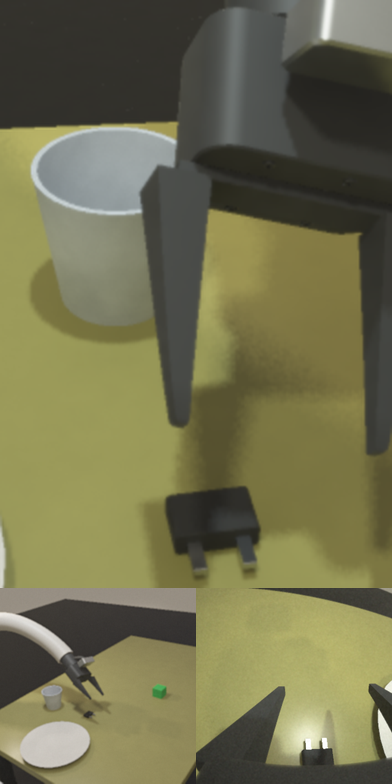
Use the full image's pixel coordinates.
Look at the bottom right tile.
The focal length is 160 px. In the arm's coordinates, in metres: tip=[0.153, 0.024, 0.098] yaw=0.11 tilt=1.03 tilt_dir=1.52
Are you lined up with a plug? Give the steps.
Plug: at (317, 754)
Going straight down, the gripper lands at: (305, 727)
Error right in the picture ≈ 0.014 m
Error up in the picture ≈ -0.041 m
Picture right, in the arm's axes = (cos(yaw), sin(yaw)) = (cos(0.11), sin(0.11)) = (0.994, 0.110)
Picture up, in the arm's axes = (-sin(yaw), cos(yaw)) = (-0.110, 0.994)
Move = error right × picture right + error up × picture up = 0.014 × (0.994, 0.110) + (-0.041) × (-0.110, 0.994) = (0.018, -0.039) m
Goal = tip + move = (0.153, 0.024) + (0.018, -0.039) = (0.171, -0.015) m
Distance to move = √(0.018² + (-0.039)²) = 0.043 m
Lined up (within 0.02 m)? 0.043 ≥ 0.02, so no
